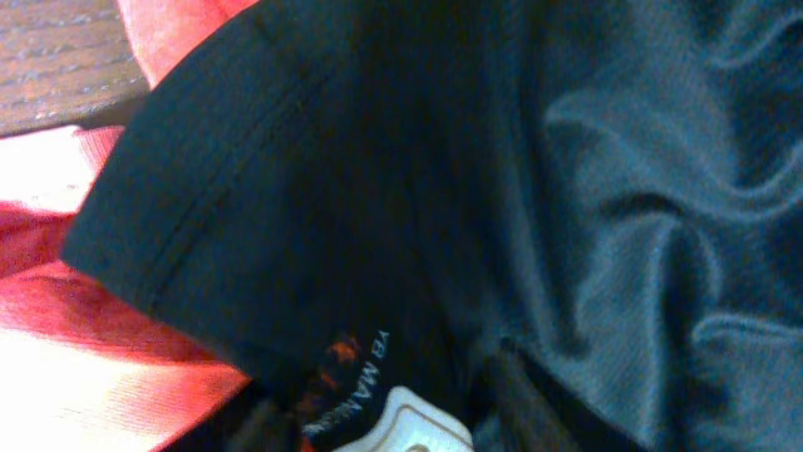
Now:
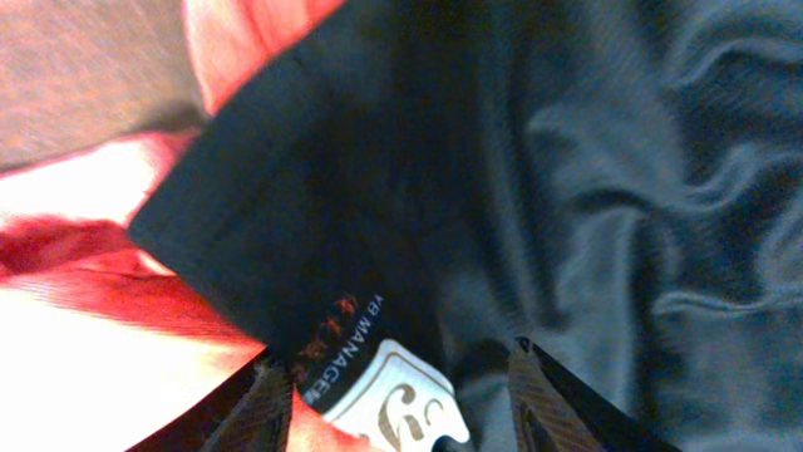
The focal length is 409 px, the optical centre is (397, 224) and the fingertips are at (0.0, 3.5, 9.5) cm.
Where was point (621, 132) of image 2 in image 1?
[658, 123]
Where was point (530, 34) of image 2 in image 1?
[550, 3]
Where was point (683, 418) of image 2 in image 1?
out of view
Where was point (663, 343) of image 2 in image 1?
[701, 374]
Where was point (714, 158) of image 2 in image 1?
[775, 155]
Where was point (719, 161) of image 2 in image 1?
[781, 158]
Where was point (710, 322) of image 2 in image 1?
[759, 349]
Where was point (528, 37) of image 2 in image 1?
[549, 6]
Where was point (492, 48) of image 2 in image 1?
[503, 17]
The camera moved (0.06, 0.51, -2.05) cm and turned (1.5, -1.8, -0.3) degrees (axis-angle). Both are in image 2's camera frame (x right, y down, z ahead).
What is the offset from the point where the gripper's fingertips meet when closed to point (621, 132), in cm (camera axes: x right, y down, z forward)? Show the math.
Same point in image 1: (658, 123)
Lens distortion: small
Without the rotation = (658, 123) rotated by (-1.5, 1.8, 0.3) degrees = (675, 134)
Disparity in x = 675 - 621 = 54 px
Pixels from centre = 675 - 397 = 278 px
Depth = (focal length * move right - pixels from centre * move ahead) / disparity = (409 * 0.06 - 278 * (-2.05)) / 54 = (24.54 - (-569.9)) / 54 = 594.44 / 54 = 11.0 cm
Right of the camera = (x - centre x) * depth / focal length = (621 - 397) * 11.0 / 409 = 6.0 cm
Down from the camera = (y - centre y) * depth / focal length = (132 - 224) * 11.0 / 409 = -2.5 cm
From the fingertips = (right, down, depth) - fingertips = (6.0, -2.5, 11.0) - (0.0, 3.5, 9.5) = (6.0, -6.0, 1.5) cm
If I closed now, would that point be between the fingertips? no
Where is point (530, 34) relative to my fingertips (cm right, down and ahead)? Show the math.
Same point in image 1: (550, 3)
Lens distortion: small
Without the rotation = (550, 3) rotated by (-1.5, 1.8, 0.3) degrees = (564, 15)
Disparity in x = 564 - 530 = 34 px
Pixels from centre = 564 - 397 = 167 px
Depth = (focal length * move right - pixels from centre * move ahead) / disparity = (409 * 0.06 - 167 * (-2.05)) / 34 = (24.54 - (-342.35)) / 34 = 366.89 / 34 = 10.8 cm
Right of the camera = (x - centre x) * depth / focal length = (530 - 397) * 10.8 / 409 = 3.5 cm
Down from the camera = (y - centre y) * depth / focal length = (34 - 224) * 10.8 / 409 = -5.0 cm
From the fingertips = (right, down, depth) - fingertips = (3.5, -5.0, 10.8) - (0.0, 3.5, 9.5) = (3.5, -8.5, 1.3) cm
If I closed now, would that point be between the fingertips? no
